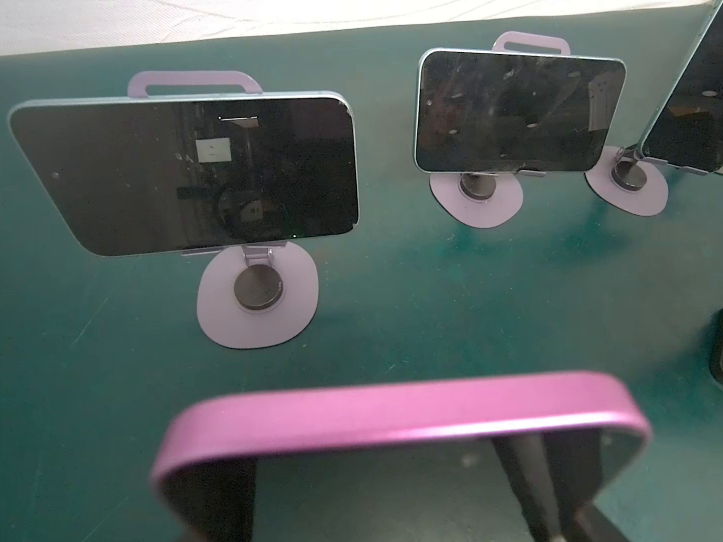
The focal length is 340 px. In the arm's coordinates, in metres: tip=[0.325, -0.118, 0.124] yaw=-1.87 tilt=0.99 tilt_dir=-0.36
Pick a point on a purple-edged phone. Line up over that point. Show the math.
Purple-edged phone: at (402, 417)
Going straight down, the gripper lands at: (376, 491)
Gap right in the picture ≈ -0.005 m, after correcting for the viewing angle (in raw pixels, the point is right of the landing spot)
Gap up in the picture ≈ 0.006 m
Picture right, in the arm's axes = (cos(yaw), sin(yaw)) = (cos(-1.87), sin(-1.87)) = (-0.295, -0.956)
Picture up, in the arm's axes = (-sin(yaw), cos(yaw)) = (0.956, -0.295)
Move = gap right × picture right + gap up × picture up = -0.005 × (-0.295, -0.956) + 0.006 × (0.956, -0.295) = (0.007, 0.003) m
New position = tip + move = (0.325, -0.118) + (0.007, 0.003) = (0.332, -0.115) m
Length of the move = √(0.007² + 0.003²) = 0.008 m
Lined up to begin with (within 0.02 m)? 0.008 < 0.02, so yes
